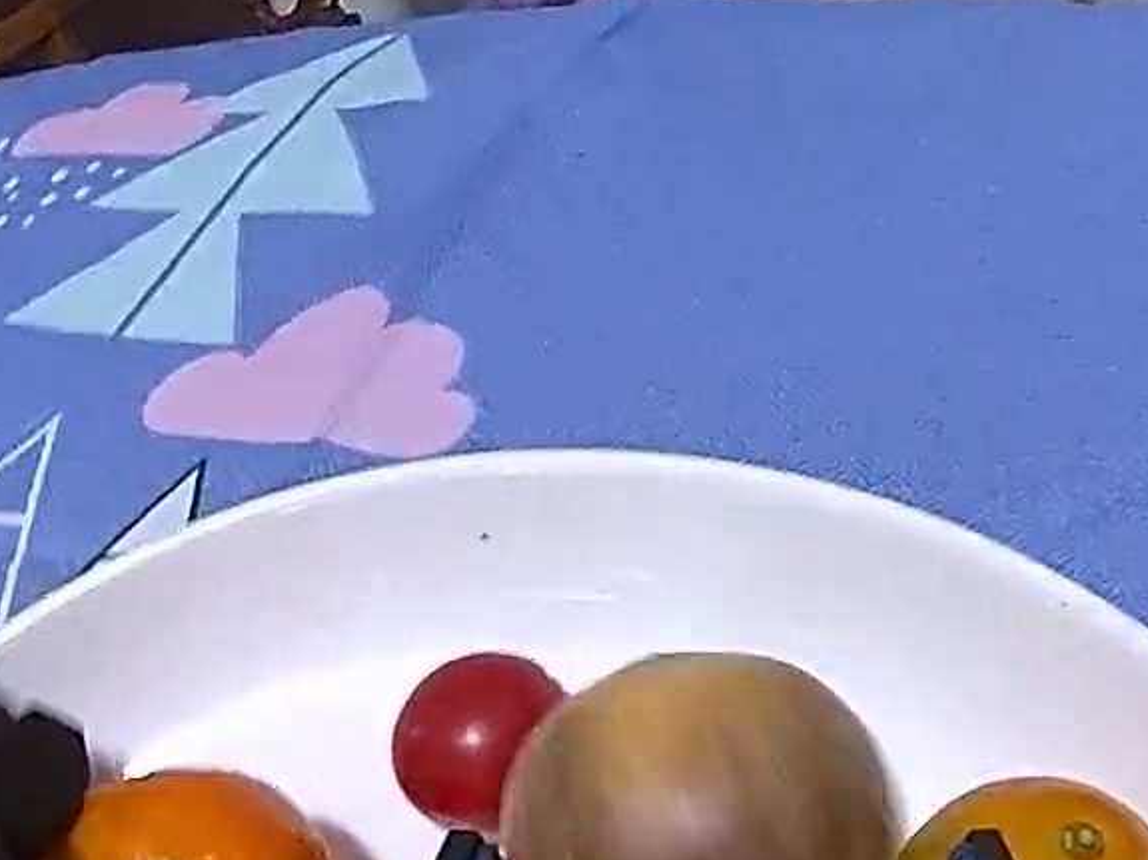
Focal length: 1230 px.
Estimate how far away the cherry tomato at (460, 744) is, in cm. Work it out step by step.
Real span ≈ 2.6 cm
Opposite edges: (425, 815), (507, 653)
Apparent span = √((507 − 425)² + (815 − 653)²) = 182 px
Depth = focal length × real span / apparent span = 1230 × 2.6 / 182 = 17.6 cm
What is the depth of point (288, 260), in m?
0.295
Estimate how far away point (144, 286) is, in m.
0.300
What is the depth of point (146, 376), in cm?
27.6
